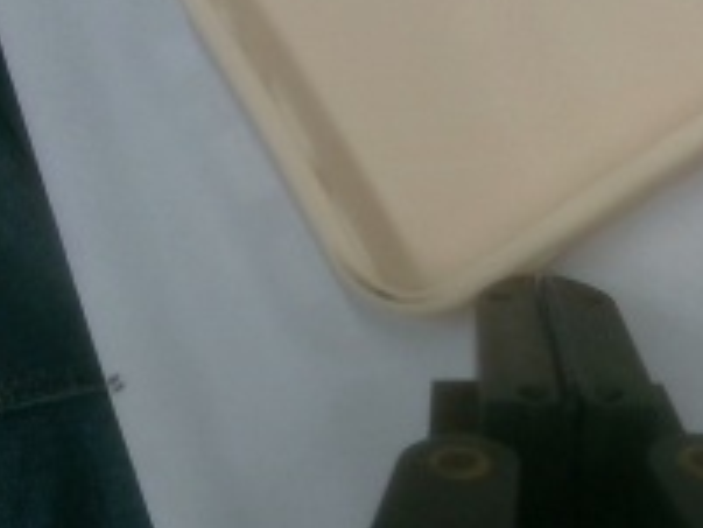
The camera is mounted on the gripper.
Prompt: How far off is pixel 627,253 from whoever took this picture?
Response: Approximately 112mm

Prompt: How far would I have to move to get from pixel 627,253 to pixel 389,358 in a straight line?
Response: Approximately 44mm

Prompt: If you measured from the camera, would pixel 417,253 or pixel 211,319 be closer?
Response: Pixel 417,253

Prompt: Quick one: depth of pixel 389,358?
Response: Approximately 131mm

